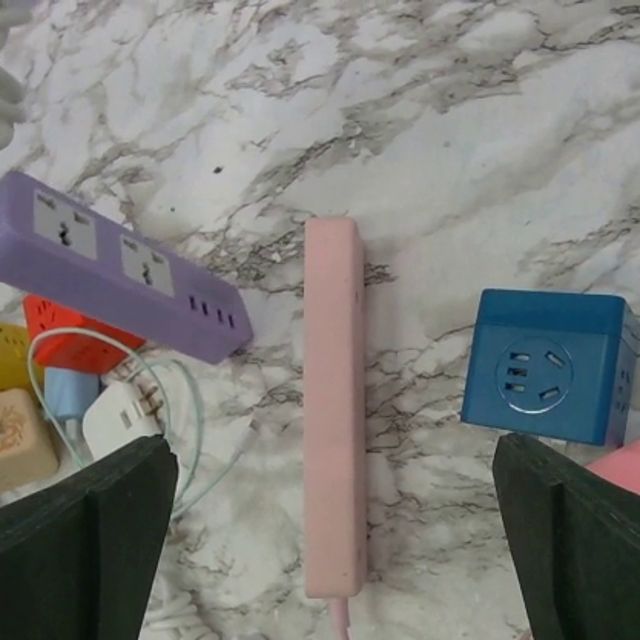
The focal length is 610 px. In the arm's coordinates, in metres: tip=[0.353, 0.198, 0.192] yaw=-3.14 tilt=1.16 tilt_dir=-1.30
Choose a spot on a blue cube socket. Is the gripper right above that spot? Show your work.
Blue cube socket: at (554, 353)
Where the gripper would land: (533, 473)
Offset right in the picture ~ 0.029 m
Offset up in the picture ~ 0.044 m
Picture right, in the arm's axes = (cos(yaw), sin(yaw)) = (cos(-3.14), sin(-3.14)) = (-1.000, -0.002)
Picture up, in the arm's axes = (-sin(yaw), cos(yaw)) = (0.002, -1.000)
Move = offset right * picture right + offset up * picture up = 0.029 * (-1.000, -0.002) + 0.044 * (0.002, -1.000) = (-0.029, -0.044) m
New position = tip + move = (0.353, 0.198) + (-0.029, -0.044) = (0.324, 0.154) m
Distance to move = sqrt((-0.029)**2 + (-0.044)**2) = 0.053 m
Lined up (within 0.02 m)? 0.053 >= 0.02, so no
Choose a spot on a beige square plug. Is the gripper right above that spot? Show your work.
Beige square plug: at (5, 451)
Where the gripper would land: (533, 473)
Offset right in the picture ~ -0.365 m
Offset up in the picture ~ 0.024 m
Picture right, in the arm's axes = (cos(yaw), sin(yaw)) = (cos(-3.14), sin(-3.14)) = (-1.000, -0.002)
Picture up, in the arm's axes = (-sin(yaw), cos(yaw)) = (0.002, -1.000)
Move = offset right * picture right + offset up * picture up = -0.365 * (-1.000, -0.002) + 0.024 * (0.002, -1.000) = (0.365, -0.023) m
New position = tip + move = (0.353, 0.198) + (0.365, -0.023) = (0.718, 0.175) m
Distance to move = sqrt(0.365**2 + (-0.023)**2) = 0.366 m
Lined up (within 0.02 m)? 0.366 >= 0.02, so no
